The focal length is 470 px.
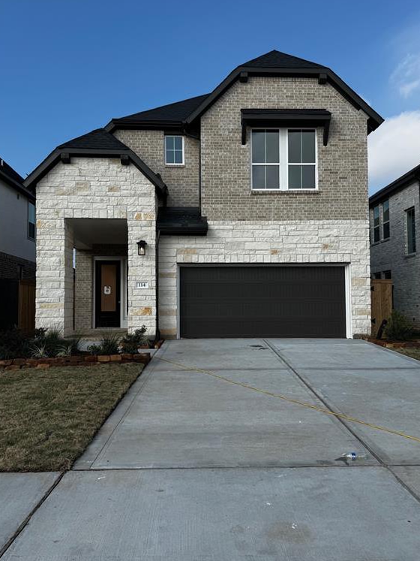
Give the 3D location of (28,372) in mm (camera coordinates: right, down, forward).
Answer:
(-3382, 1715, 8689)

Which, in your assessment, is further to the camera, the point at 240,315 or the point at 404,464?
the point at 240,315

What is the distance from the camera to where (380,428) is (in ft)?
17.1

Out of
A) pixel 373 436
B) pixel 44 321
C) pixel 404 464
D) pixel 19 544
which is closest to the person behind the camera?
pixel 19 544

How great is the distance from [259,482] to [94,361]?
20.9 ft

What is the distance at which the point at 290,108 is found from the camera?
46.4 feet

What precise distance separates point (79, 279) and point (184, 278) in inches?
191

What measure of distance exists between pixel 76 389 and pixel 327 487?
4.53 metres

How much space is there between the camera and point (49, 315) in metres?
12.8

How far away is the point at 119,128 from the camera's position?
15681mm

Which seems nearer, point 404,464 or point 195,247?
point 404,464

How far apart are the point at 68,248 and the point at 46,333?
2.60m

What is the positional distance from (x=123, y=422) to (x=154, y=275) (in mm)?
7783

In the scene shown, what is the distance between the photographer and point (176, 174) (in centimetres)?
1551

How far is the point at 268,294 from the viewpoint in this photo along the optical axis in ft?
46.2

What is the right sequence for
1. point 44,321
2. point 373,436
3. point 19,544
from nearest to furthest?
point 19,544 < point 373,436 < point 44,321

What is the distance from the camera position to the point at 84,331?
1580 centimetres

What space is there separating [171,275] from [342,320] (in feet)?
17.4

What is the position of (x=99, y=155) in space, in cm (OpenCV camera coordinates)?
(-304, -345, 1285)

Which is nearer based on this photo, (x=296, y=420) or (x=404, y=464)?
(x=404, y=464)

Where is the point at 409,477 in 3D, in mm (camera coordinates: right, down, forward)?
(1659, 1631, 3892)

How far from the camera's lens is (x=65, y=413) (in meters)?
5.74

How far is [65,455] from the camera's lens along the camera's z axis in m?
4.31
